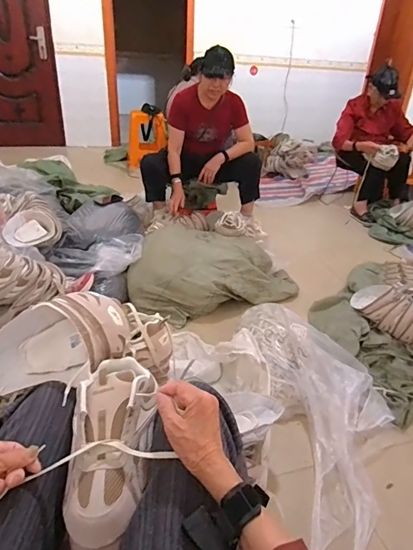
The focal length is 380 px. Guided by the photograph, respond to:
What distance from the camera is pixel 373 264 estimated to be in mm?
1838

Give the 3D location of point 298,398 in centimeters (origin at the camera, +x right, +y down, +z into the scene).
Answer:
(26.8, 35.9, 111.5)

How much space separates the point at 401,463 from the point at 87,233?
1464mm

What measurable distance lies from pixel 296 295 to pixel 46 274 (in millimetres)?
1008

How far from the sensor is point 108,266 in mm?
1546

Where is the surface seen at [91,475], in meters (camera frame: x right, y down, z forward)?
(-0.143, 0.251, 0.481)

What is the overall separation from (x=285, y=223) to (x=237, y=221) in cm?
70.8

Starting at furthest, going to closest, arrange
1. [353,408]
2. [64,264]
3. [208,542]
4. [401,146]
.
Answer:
1. [401,146]
2. [64,264]
3. [353,408]
4. [208,542]

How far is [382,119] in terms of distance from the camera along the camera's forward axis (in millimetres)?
2452

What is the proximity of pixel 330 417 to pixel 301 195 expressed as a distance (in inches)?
79.05

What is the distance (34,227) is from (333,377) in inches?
49.70

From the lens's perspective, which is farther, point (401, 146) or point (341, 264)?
point (401, 146)

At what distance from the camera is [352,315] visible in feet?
4.857

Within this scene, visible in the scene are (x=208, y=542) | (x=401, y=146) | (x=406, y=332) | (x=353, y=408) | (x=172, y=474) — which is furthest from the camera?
(x=401, y=146)

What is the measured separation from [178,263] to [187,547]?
3.919 feet

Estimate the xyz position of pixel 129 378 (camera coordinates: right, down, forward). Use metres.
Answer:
(-0.110, 0.147, 0.550)

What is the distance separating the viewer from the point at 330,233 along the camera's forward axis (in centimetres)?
231.6

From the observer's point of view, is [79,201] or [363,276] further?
[79,201]

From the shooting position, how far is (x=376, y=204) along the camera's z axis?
2447 millimetres

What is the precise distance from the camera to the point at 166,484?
468 millimetres

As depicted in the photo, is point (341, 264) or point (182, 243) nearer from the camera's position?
point (182, 243)

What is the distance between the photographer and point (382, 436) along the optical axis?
106.5cm

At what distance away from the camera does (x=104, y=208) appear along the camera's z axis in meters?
1.976
